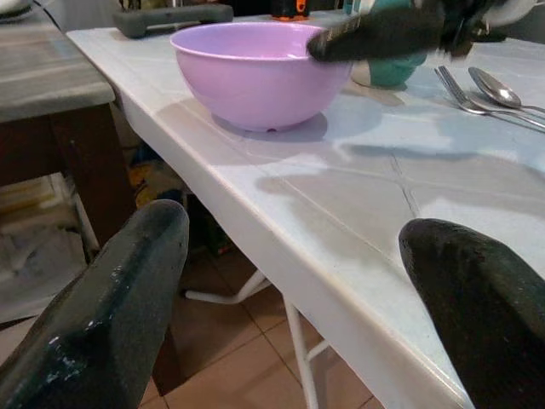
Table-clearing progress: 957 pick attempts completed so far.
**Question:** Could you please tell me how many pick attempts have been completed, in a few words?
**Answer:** 957 pick attempts

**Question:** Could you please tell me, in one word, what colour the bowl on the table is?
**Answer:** Lilac

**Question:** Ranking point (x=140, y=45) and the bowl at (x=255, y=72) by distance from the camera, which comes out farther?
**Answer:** Point (x=140, y=45)

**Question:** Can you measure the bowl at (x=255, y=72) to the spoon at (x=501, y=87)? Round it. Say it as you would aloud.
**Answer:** Twenty-eight centimetres

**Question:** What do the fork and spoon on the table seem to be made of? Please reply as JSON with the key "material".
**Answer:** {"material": "metal"}

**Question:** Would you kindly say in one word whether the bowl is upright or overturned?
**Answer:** Upright

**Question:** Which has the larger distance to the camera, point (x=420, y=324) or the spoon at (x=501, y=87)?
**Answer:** The spoon at (x=501, y=87)

